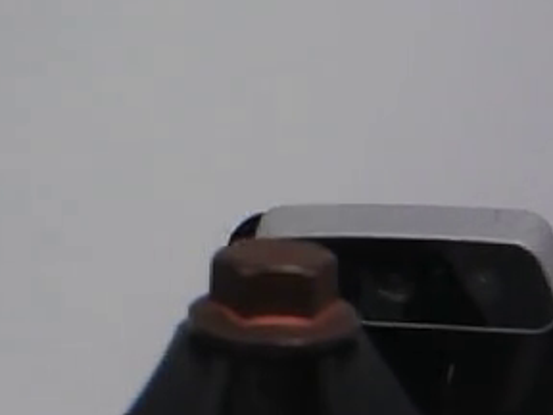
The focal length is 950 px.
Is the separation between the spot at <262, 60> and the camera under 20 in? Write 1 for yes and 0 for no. 0
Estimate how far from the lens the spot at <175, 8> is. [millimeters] It's roughly 609 mm from the lens.
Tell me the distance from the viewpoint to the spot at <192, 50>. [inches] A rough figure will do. 24 in.
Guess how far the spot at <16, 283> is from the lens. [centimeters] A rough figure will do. The camera is 68 cm from the spot at <16, 283>.
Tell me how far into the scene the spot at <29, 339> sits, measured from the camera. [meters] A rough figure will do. The camera is 0.69 m from the spot at <29, 339>.
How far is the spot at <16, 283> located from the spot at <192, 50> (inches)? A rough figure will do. It's about 8 in.
